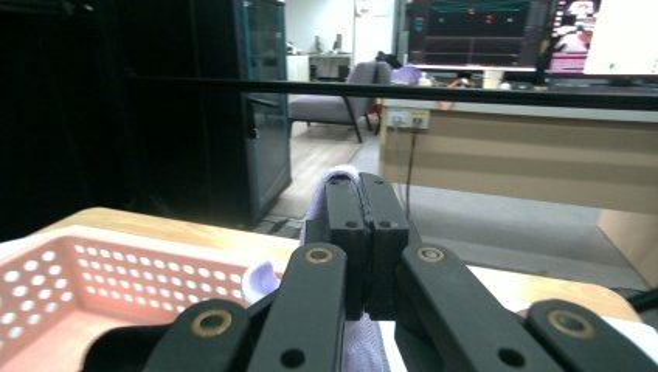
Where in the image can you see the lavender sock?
[317,202]

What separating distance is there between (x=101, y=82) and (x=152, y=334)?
1.449 meters

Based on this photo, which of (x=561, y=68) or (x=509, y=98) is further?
(x=561, y=68)

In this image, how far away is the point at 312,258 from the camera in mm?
72

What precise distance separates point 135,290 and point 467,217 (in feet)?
6.701

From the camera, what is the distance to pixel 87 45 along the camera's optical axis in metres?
1.286

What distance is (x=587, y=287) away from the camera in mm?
398

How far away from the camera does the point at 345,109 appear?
134.75 inches

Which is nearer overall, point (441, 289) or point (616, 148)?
point (441, 289)

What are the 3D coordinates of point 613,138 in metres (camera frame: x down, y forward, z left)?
(-0.180, 1.278, -1.090)

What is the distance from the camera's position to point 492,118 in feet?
4.459

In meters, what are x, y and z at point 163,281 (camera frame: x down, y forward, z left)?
(0.085, 0.298, 0.146)

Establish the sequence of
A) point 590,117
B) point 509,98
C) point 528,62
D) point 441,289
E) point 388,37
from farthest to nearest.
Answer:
point 388,37 → point 528,62 → point 590,117 → point 509,98 → point 441,289

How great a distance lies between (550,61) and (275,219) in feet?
5.085

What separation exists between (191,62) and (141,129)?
411 millimetres

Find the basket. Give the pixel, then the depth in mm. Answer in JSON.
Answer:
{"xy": [93, 272], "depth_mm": 317}

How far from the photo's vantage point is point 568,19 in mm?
1448

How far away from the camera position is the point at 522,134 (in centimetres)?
135.5

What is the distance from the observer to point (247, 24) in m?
1.478
